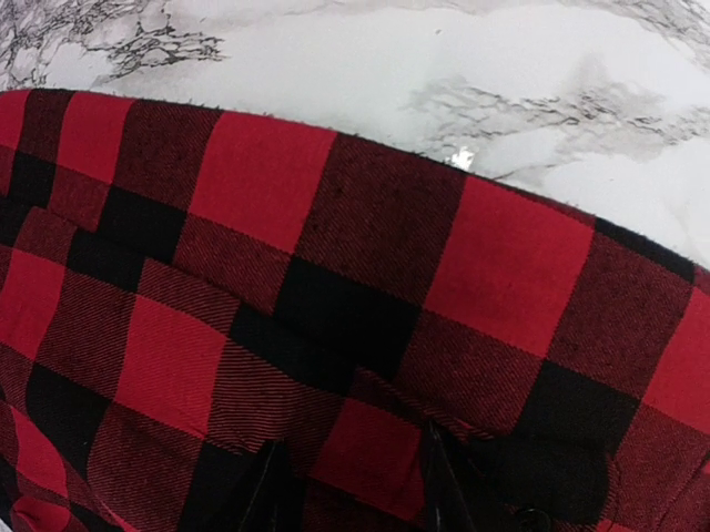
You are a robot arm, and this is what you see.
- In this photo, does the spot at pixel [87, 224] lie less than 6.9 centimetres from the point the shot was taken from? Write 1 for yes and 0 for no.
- 0
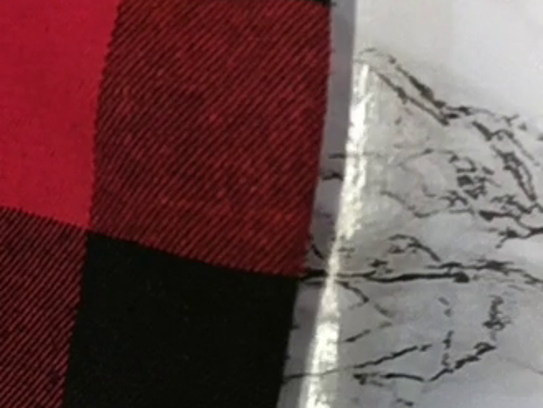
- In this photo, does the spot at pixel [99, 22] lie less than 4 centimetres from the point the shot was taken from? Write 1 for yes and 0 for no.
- 0
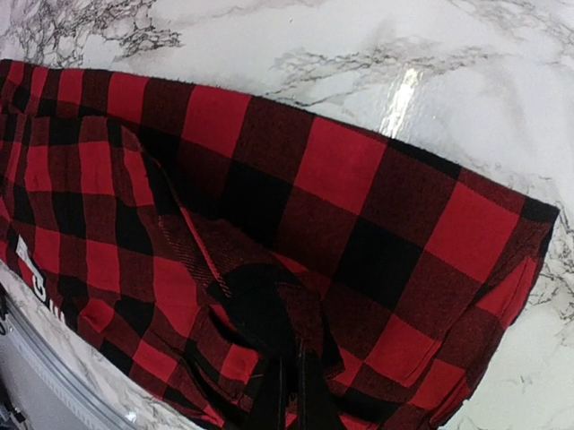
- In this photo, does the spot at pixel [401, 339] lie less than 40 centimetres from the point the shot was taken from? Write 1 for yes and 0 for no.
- 1
